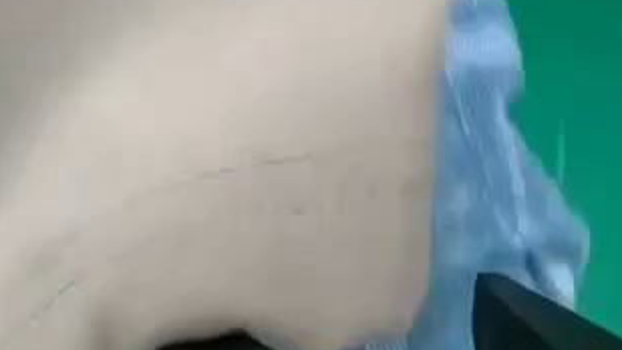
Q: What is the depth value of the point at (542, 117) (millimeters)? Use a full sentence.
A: The point at (542, 117) has a depth from the camera of 191 millimeters.
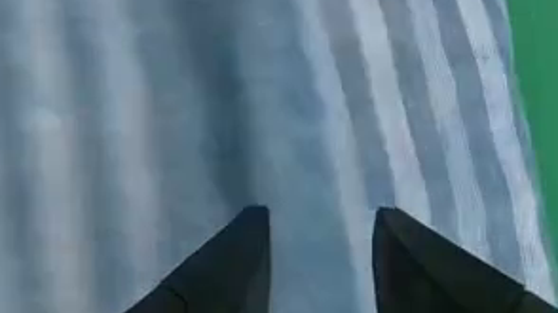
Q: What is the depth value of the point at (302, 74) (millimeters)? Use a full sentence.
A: The point at (302, 74) has a depth from the camera of 168 millimeters.
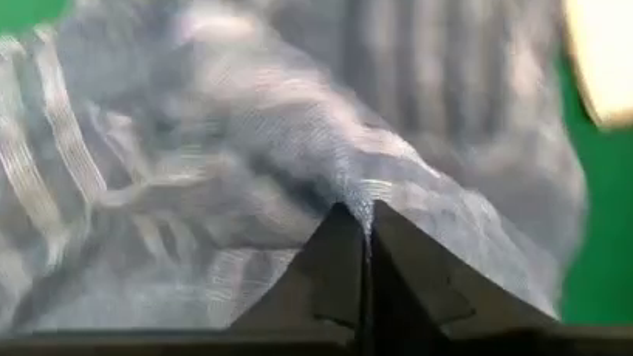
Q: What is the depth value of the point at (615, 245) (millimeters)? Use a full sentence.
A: The point at (615, 245) has a depth from the camera of 287 millimeters.
